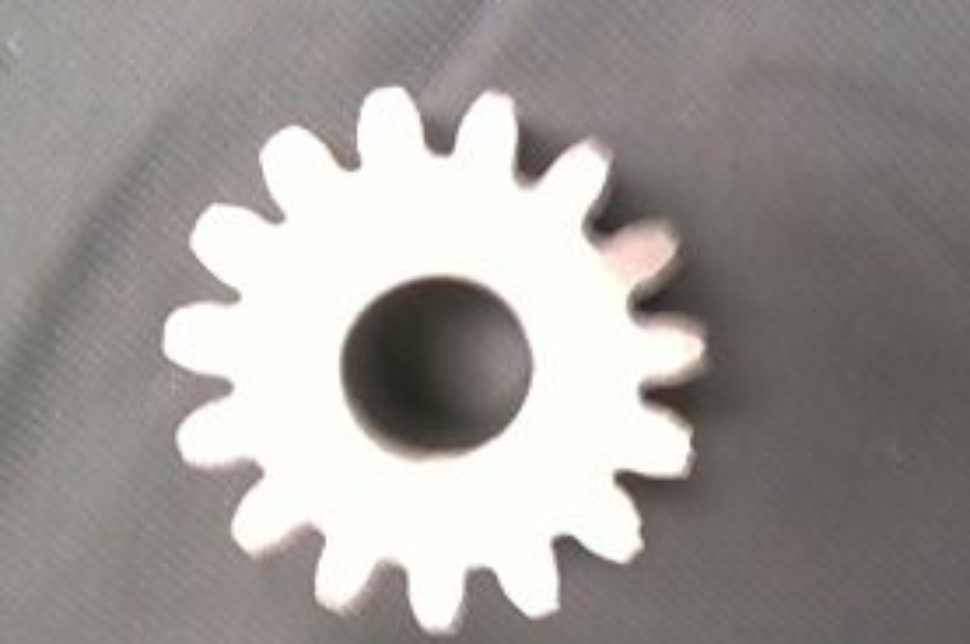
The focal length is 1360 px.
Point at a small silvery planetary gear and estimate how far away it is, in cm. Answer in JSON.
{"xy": [390, 222], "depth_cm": 10.2}
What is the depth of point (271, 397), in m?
0.104
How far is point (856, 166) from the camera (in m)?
0.126
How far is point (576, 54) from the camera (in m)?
0.122
